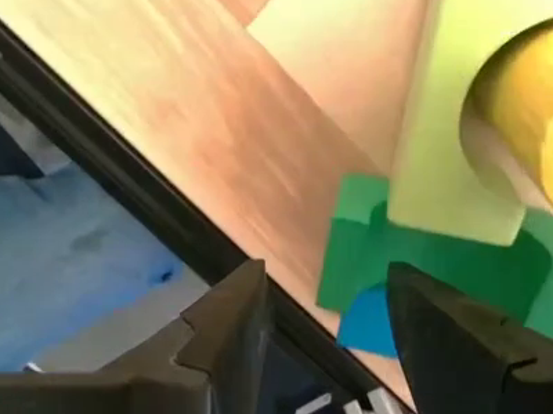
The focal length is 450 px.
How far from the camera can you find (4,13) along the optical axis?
135 mm

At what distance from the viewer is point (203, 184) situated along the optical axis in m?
0.145

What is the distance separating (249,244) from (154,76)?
0.200 feet

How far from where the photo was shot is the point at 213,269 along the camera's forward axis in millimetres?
159

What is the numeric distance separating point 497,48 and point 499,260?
0.053 meters

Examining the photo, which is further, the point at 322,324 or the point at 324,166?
the point at 322,324

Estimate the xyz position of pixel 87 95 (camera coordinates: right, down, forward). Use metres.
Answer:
(-0.059, -0.035, 0.141)

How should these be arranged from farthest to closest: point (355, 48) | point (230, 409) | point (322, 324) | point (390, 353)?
1. point (322, 324)
2. point (390, 353)
3. point (355, 48)
4. point (230, 409)

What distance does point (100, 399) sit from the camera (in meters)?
0.036

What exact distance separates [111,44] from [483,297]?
12.5 cm

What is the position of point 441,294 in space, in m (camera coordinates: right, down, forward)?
(0.030, 0.016, 0.082)

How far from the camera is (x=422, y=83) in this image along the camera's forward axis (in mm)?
88

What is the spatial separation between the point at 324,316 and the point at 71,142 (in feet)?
0.339

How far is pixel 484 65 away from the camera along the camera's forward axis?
86 mm

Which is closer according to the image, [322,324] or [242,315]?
[242,315]

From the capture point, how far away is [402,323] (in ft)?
0.301

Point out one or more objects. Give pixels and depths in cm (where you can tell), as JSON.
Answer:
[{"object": "green arch", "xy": [461, 276]}, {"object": "pale green block", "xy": [454, 104], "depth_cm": 8.7}]

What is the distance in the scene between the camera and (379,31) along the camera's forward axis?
11.2cm
